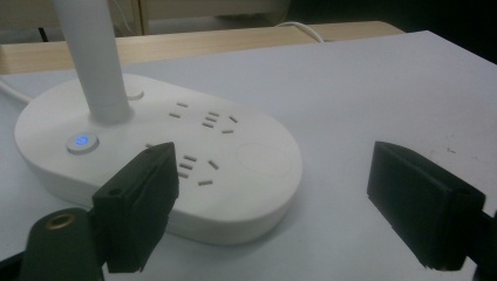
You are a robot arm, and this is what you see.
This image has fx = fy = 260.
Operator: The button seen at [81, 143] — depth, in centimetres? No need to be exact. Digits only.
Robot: 14
